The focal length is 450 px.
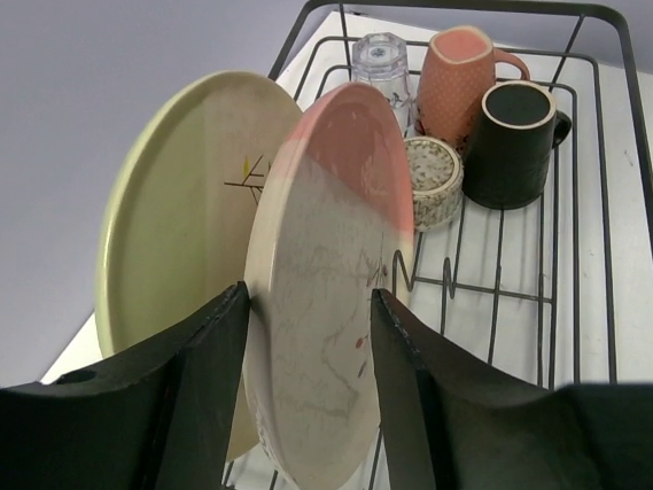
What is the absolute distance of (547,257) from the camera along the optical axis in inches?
14.12

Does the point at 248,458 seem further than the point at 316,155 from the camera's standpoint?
Yes

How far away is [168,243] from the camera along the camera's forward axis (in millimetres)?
193

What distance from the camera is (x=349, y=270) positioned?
0.786 feet

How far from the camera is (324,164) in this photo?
0.201 metres

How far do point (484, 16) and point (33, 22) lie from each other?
1.528ft

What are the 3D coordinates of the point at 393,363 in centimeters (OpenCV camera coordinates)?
(1.6, 2.8, 10.6)

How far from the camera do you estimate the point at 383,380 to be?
0.121 m

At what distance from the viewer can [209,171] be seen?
216mm

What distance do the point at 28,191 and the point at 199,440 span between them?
10.93 inches

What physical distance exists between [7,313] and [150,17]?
0.241 metres

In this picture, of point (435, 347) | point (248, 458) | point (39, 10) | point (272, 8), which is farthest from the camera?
point (272, 8)

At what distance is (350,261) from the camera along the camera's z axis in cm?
23.9

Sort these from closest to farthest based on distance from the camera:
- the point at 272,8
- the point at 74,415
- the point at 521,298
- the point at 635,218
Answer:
1. the point at 74,415
2. the point at 521,298
3. the point at 635,218
4. the point at 272,8

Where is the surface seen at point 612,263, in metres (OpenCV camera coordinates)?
(0.226, 0.015, 0.351)

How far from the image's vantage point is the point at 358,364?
0.844ft

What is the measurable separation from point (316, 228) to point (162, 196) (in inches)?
2.62

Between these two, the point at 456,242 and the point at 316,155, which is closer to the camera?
the point at 316,155

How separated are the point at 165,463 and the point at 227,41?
426 millimetres

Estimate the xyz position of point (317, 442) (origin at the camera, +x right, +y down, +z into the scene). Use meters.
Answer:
(-0.004, 0.092, 0.208)

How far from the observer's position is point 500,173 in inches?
13.00

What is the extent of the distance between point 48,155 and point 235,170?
0.160 meters

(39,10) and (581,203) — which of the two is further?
(581,203)
